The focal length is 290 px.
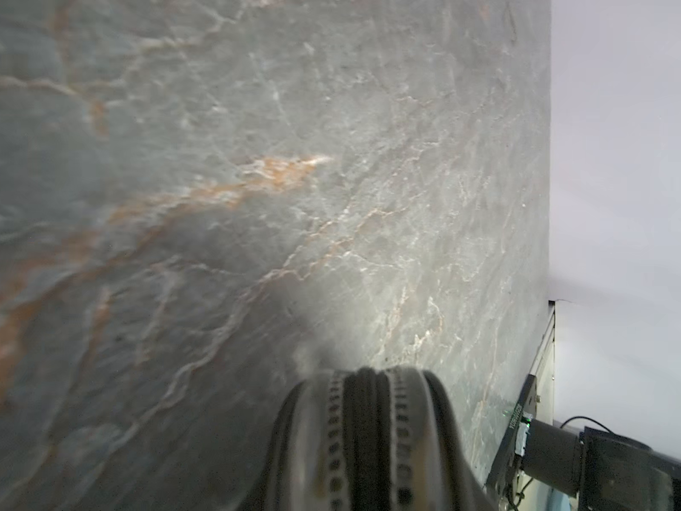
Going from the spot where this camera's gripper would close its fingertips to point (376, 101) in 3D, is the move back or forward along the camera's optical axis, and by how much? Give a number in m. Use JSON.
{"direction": "forward", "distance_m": 0.038}

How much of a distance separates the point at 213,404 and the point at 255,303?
3.0cm

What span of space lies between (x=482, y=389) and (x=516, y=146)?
0.24 meters

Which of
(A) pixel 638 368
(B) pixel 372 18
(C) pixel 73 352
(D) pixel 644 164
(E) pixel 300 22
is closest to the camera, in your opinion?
(C) pixel 73 352

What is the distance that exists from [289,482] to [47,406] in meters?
0.05

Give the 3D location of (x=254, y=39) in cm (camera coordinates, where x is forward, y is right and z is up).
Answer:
(9.1, -2.7, 6.4)

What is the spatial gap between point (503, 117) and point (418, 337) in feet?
0.74

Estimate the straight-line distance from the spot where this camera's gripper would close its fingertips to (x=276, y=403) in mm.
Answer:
30

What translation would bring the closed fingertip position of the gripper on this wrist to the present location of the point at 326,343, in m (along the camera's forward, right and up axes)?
(0.024, -0.012, 0.016)

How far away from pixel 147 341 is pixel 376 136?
0.12 metres

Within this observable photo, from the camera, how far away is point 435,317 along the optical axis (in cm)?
18.7

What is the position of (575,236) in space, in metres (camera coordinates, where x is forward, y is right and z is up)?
(0.489, 0.423, 0.031)

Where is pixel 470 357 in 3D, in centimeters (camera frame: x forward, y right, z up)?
(23.5, 10.9, -8.0)

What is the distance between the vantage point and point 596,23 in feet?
1.32

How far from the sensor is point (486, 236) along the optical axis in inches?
9.85

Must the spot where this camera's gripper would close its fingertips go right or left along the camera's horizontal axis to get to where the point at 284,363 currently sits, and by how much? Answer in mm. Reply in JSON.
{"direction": "left", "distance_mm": 26}

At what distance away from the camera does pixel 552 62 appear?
43.1 cm

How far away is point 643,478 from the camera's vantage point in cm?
24.6

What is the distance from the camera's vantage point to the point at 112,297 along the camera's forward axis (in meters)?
0.07

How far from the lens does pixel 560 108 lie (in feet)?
1.47

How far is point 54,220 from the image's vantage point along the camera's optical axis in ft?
0.21

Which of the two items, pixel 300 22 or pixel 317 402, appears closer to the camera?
pixel 317 402

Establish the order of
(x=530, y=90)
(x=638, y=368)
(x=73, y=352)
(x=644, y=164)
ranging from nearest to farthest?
(x=73, y=352), (x=530, y=90), (x=644, y=164), (x=638, y=368)

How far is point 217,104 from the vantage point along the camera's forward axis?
85 millimetres

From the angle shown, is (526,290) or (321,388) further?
(526,290)

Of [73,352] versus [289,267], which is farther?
[289,267]

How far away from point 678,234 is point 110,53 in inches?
26.15
